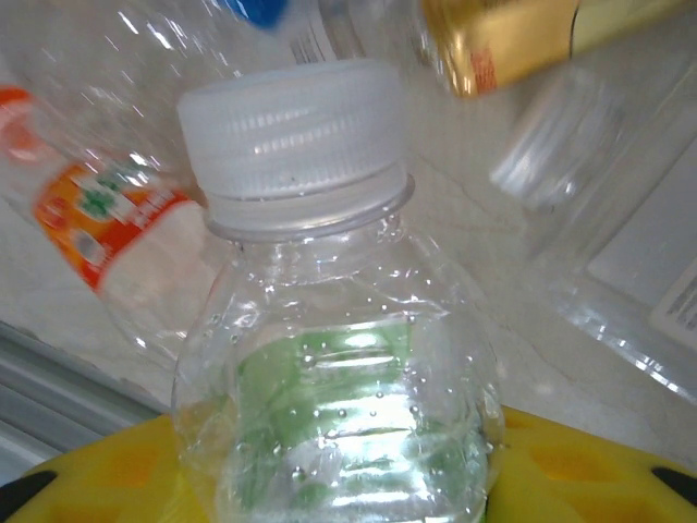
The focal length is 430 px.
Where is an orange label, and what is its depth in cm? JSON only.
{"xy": [93, 215], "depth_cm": 16.0}
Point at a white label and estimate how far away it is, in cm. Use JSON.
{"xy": [673, 316], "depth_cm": 11.6}
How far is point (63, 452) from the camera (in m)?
0.28
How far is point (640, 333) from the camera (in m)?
0.17
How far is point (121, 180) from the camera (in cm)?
16.5
